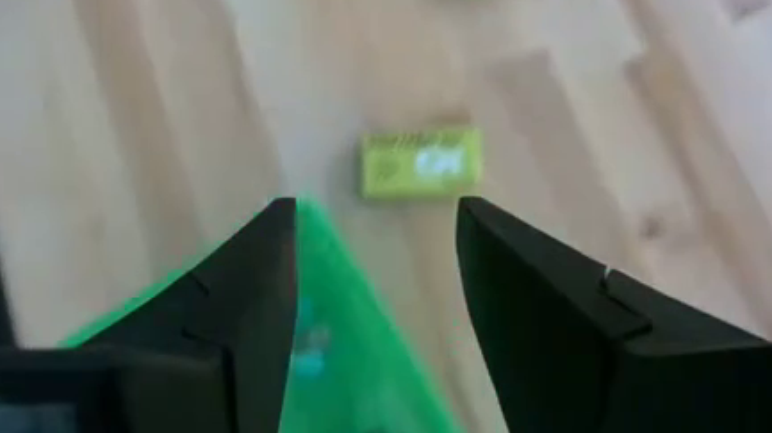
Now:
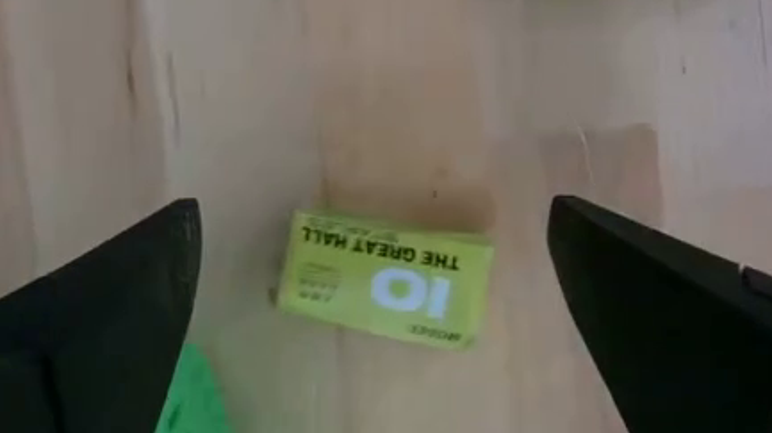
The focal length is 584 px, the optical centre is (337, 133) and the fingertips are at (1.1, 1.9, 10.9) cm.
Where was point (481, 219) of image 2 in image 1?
[466, 120]
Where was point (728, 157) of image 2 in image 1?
[585, 55]
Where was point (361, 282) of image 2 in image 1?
[409, 162]
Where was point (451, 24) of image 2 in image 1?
[419, 20]
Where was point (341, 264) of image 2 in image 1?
[396, 156]
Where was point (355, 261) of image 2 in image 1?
[403, 152]
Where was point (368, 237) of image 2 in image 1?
[406, 138]
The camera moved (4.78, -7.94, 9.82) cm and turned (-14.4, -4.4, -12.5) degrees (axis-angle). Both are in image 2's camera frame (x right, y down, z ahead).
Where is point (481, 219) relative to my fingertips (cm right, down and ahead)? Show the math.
Same point in image 1: (466, 120)
Lens distortion: small
With the camera's turn undone = (466, 120) rotated by (14.4, 4.4, 12.5) degrees = (535, 4)
Disparity in y = 4 − 219 = -215 px
Pixels from centre = 4 − 133 = -129 px
Depth = (focal length × move down − pixels from centre × move ahead) ÷ disparity = (584 × (-7.94) − (-129) × 9.82) ÷ (-215) = (-4636.96 − (-1266.78)) ÷ (-215) = -3370.18 ÷ (-215) = 15.7 cm
Right of the camera = (x − centre x) × depth ÷ focal length = (481 − 337) × 15.7 ÷ 584 = 3.9 cm
Down from the camera = (y − centre y) × depth ÷ focal length = (219 − 133) × 15.7 ÷ 584 = 2.3 cm
Offset = (right, down, depth) − fingertips = (3.9, 2.3, 15.7) − (1.1, 1.9, 10.9) = (2.8, 0.4, 4.8) cm
Between the fingers? no
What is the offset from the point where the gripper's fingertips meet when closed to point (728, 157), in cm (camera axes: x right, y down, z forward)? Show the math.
Same point in image 1: (585, 55)
Lens distortion: small
With the camera's turn undone = (585, 55) rotated by (14.4, 4.4, 12.5) degrees = (685, -40)
Disparity in y = -40 − 157 = -197 px
Pixels from centre = -40 − 133 = -173 px
Depth = (focal length × move down − pixels from centre × move ahead) ÷ disparity = (584 × (-7.94) − (-173) × 9.82) ÷ (-197) = (-4636.96 − (-1698.86)) ÷ (-197) = -2938.1 ÷ (-197) = 14.9 cm
Right of the camera = (x − centre x) × depth ÷ focal length = (728 − 337) × 14.9 ÷ 584 = 10.0 cm
Down from the camera = (y − centre y) × depth ÷ focal length = (157 − 133) × 14.9 ÷ 584 = 0.6 cm
Offset = (right, down, depth) − fingertips = (10.0, 0.6, 14.9) − (1.1, 1.9, 10.9) = (8.9, -1.3, 4.0) cm
Between the fingers? no
